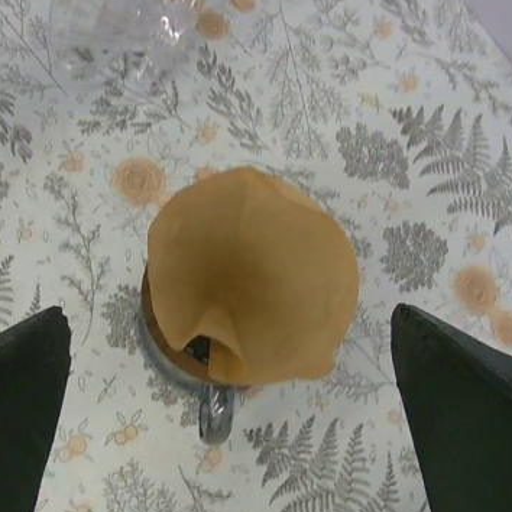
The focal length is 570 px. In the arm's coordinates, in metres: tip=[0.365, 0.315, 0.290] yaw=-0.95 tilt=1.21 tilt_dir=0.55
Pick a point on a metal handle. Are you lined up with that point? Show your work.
Metal handle: at (217, 401)
Where the gripper would land if it went straight down: (170, 400)
Offset right in the picture ≈ 0.023 m
Offset up in the picture ≈ -0.006 m
Picture right, in the arm's axes = (cos(yaw), sin(yaw)) = (cos(-0.95), sin(-0.95)) = (0.582, -0.813)
Picture up, in the arm's axes = (-sin(yaw), cos(yaw)) = (0.813, 0.582)
Move = offset right * picture right + offset up * picture up = 0.023 * (0.582, -0.813) + (-0.006) * (0.813, 0.582) = (0.009, -0.022) m
New position = tip + move = (0.365, 0.315) + (0.009, -0.022) = (0.374, 0.293) m
Distance to move = sqrt(0.009^2 + (-0.022)^2) = 0.024 m
Lined up (within 0.02 m)? 0.024 >= 0.02, so no
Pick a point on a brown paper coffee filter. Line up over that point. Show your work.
Brown paper coffee filter: at (252, 271)
Where the gripper would land if it went straight down: (170, 400)
Offset right in the picture ≈ 0.035 m
Offset up in the picture ≈ 0.057 m
Picture right, in the arm's axes = (cos(yaw), sin(yaw)) = (cos(-0.95), sin(-0.95)) = (0.582, -0.813)
Picture up, in the arm's axes = (-sin(yaw), cos(yaw)) = (0.813, 0.582)
Move = offset right * picture right + offset up * picture up = 0.035 * (0.582, -0.813) + 0.057 * (0.813, 0.582) = (0.067, 0.005) m
New position = tip + move = (0.365, 0.315) + (0.067, 0.005) = (0.432, 0.320) m
Distance to move = sqrt(0.067^2 + 0.005^2) = 0.067 m
Lined up to begin with (within 0.02 m)? 0.067 >= 0.02, so no
